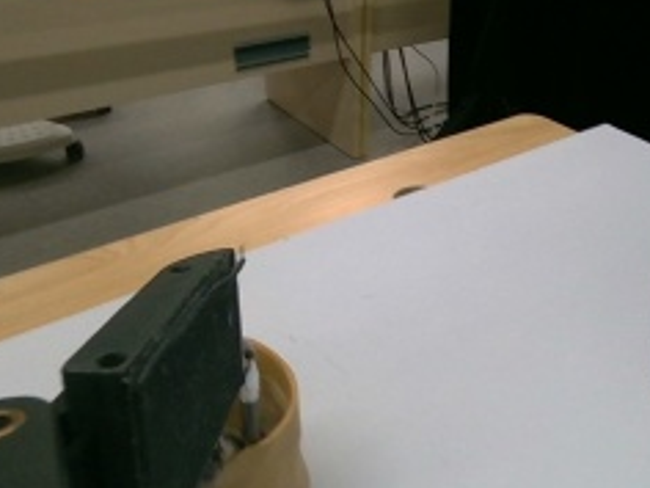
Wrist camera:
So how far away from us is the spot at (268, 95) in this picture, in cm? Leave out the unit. 222
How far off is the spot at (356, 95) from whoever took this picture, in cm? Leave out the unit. 175
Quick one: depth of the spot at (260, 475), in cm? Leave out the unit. 23
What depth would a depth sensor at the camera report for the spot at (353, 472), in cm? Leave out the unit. 30
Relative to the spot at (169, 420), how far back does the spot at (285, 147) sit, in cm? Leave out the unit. 185
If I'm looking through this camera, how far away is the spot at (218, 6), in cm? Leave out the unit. 143
